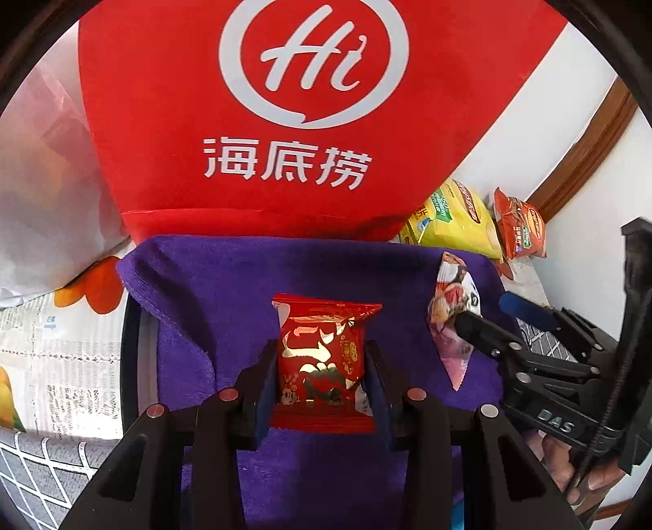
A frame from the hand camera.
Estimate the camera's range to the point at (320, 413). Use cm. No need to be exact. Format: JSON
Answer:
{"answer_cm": 9}
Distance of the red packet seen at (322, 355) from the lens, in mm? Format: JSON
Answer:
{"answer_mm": 99}
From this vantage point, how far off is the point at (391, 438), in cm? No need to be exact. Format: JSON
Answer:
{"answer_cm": 6}
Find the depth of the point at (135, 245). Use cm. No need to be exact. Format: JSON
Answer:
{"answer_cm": 15}
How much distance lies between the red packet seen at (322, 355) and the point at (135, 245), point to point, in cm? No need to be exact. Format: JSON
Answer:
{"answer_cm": 17}
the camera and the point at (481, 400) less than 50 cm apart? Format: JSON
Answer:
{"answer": true}
